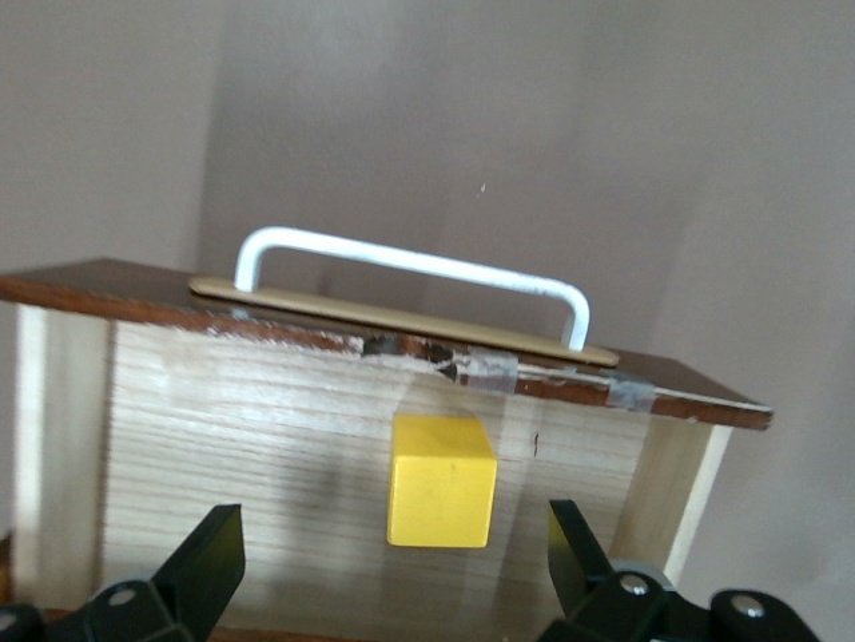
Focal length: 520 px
Prompt: Which way, right or left in the camera's view, would the handle move if kicked on the side turned toward the yellow block at (444, 460)?
Response: left

Prompt: After a left-right flip of the image, is the handle to the right or left of the yellow block at (444, 460)?
Response: right

Prompt: After applying np.flipud to the image, which would appear lower, the handle or the yellow block at (444, 460)?
Response: the handle

